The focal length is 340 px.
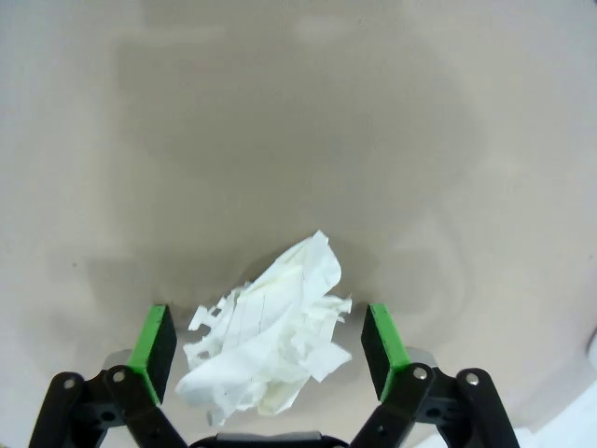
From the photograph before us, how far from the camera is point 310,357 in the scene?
0.125m

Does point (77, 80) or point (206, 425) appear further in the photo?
point (206, 425)

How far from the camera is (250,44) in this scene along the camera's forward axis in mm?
87

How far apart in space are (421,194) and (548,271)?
0.106 m

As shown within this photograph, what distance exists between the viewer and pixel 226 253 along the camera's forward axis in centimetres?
12.3

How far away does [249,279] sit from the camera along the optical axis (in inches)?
5.15

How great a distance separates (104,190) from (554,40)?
17.8 cm

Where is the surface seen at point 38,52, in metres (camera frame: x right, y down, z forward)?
(-0.085, -0.059, 0.076)

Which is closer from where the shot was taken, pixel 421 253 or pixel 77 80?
pixel 77 80

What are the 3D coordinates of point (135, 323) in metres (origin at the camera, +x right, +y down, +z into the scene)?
(-0.073, 0.041, 0.138)

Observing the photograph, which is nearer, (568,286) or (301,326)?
(301,326)

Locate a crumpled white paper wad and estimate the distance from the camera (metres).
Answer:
(266, 340), 0.119 metres

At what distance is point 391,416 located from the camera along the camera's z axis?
78 millimetres

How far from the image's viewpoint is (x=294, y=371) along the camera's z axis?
0.413ft

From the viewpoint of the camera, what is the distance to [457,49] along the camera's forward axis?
0.092 m

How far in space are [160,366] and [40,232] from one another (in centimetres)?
7.3

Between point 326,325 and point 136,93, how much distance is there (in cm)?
10.7

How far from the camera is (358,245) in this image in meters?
0.128
